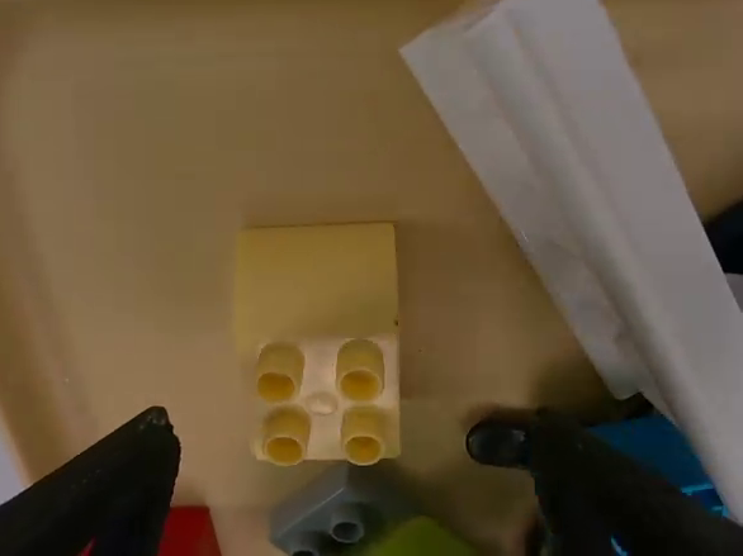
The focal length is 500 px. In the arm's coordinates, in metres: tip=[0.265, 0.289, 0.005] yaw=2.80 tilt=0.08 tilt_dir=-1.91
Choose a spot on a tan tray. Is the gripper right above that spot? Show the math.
Tan tray: pixel (127, 118)
Going straight down, the gripper lands at: (350, 416)
Offset right in the image ≈ -0.045 m
Offset up in the image ≈ 0.056 m
Image right, in the arm's axes = (cos(yaw), sin(yaw)) = (cos(2.80), sin(2.80)) = (-0.942, 0.335)
Image up, in the arm's axes = (-sin(yaw), cos(yaw)) = (-0.335, -0.942)
Move = offset right · image right + offset up · image up = -0.045 · (-0.942, 0.335) + 0.056 · (-0.335, -0.942) = (0.024, -0.068) m
Target = tip + move = (0.265, 0.289) + (0.024, -0.068) = (0.289, 0.221) m
Length of the move = √(0.024² + (-0.068)²) = 0.072 m
Lined up (within 0.02 m)? 0.072 ≥ 0.02, so no
